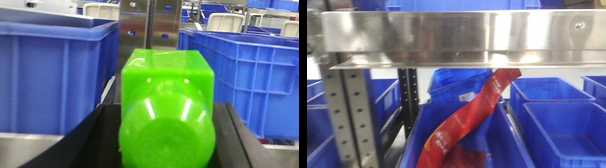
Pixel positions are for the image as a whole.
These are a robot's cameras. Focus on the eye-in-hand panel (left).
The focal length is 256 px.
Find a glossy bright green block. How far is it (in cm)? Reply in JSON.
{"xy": [167, 90], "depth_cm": 8.2}
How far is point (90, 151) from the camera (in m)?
0.082
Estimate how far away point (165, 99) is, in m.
0.079
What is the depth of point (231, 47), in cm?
41.8
